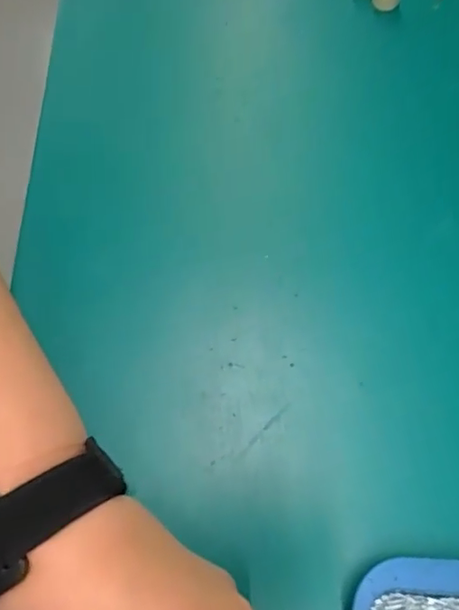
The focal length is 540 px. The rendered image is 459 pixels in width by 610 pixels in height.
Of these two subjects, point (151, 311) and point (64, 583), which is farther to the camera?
point (151, 311)

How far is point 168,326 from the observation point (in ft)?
2.046

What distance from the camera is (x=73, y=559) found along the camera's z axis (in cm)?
18.5

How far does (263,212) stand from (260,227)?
0.061 feet

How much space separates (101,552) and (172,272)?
433 millimetres

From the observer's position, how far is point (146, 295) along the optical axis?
0.619 metres

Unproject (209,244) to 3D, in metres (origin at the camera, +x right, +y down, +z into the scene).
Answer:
(-0.021, -0.066, 0.584)

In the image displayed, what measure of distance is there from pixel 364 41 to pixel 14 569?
1.290 feet

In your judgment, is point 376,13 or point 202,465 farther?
point 202,465

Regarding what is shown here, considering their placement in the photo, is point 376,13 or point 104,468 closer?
point 104,468

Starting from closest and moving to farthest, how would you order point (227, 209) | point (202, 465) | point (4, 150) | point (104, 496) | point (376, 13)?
point (104, 496), point (376, 13), point (227, 209), point (202, 465), point (4, 150)

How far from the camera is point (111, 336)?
2.071 ft

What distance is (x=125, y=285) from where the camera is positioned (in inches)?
24.04

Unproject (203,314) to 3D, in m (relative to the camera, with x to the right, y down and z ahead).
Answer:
(-0.030, 0.011, 0.610)

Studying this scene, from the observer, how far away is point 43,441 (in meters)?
0.209

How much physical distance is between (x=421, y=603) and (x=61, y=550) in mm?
155

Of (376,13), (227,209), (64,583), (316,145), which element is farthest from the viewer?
(227,209)

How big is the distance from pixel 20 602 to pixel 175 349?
1.467 feet

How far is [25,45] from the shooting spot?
115.2cm

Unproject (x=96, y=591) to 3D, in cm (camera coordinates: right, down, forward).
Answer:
(-4.4, 9.5, 18.2)

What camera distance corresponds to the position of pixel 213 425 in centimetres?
61.3

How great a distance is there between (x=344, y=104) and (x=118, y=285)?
0.311 m

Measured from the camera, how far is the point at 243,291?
59.7 cm
